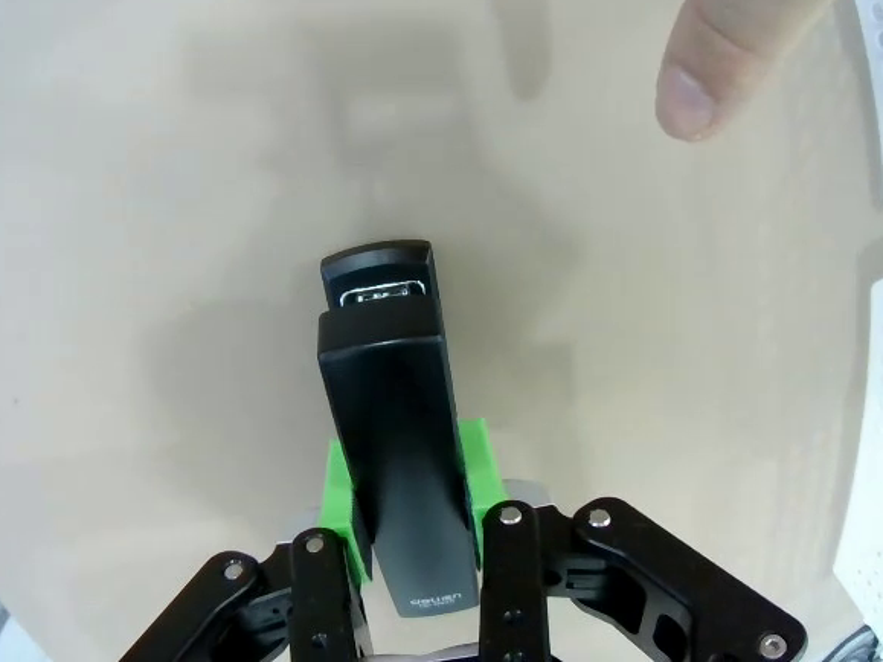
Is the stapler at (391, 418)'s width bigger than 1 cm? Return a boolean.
true

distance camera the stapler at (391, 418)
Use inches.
4.7

